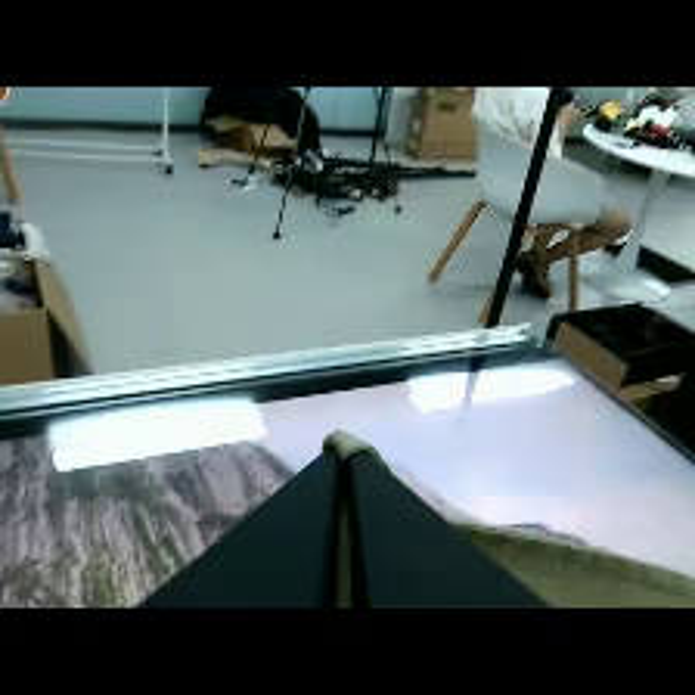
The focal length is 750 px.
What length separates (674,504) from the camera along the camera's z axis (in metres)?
1.083

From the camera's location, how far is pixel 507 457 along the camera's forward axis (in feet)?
3.617

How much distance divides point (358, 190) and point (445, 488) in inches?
137.02

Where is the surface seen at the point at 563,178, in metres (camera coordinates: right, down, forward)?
(0.904, -0.679, 2.809)

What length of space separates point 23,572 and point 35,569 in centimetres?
1.4

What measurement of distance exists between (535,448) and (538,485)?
8.2 cm

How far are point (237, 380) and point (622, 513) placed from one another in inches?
23.02

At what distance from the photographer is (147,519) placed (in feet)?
2.811

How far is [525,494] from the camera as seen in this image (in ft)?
3.426

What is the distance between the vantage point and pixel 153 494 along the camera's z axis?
0.895 metres

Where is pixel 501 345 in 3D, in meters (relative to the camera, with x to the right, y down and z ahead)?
(0.323, -0.022, 1.356)

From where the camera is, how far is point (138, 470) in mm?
927

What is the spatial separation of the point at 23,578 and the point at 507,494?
627 mm

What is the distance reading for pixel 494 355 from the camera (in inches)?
53.14

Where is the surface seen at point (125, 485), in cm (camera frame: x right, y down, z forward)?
(-24.0, 15.5, 90.5)

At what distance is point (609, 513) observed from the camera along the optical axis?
1042mm

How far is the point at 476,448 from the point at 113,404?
1.732ft

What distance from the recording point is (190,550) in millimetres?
838
